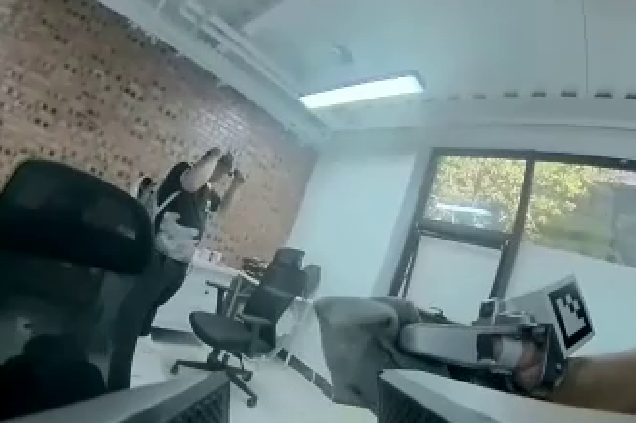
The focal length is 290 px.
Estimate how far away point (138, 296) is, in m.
0.626
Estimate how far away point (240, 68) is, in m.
2.674
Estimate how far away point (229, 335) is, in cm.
182.0
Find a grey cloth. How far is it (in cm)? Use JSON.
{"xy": [358, 331], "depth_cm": 21.3}
